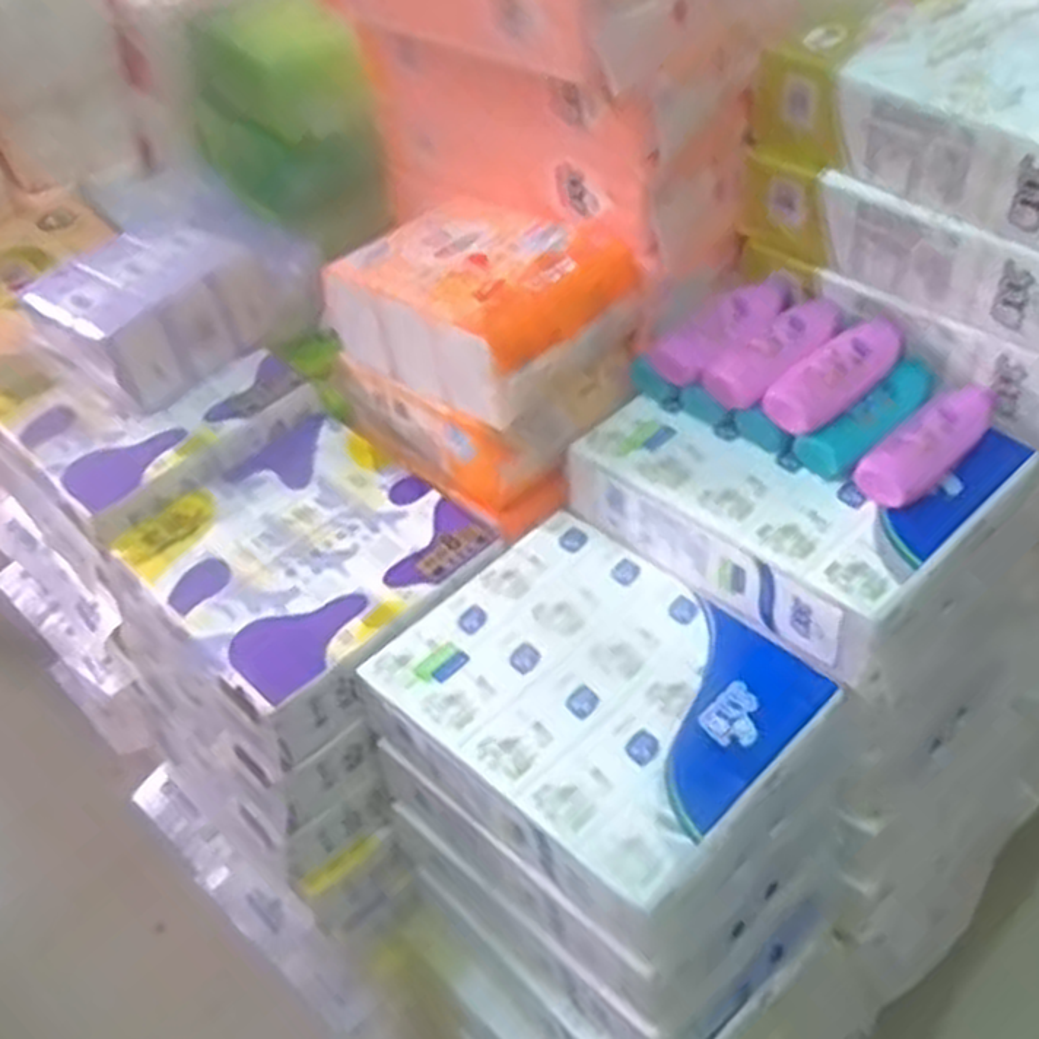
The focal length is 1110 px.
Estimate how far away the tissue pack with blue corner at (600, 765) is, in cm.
96.5
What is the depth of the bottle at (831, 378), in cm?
99.2
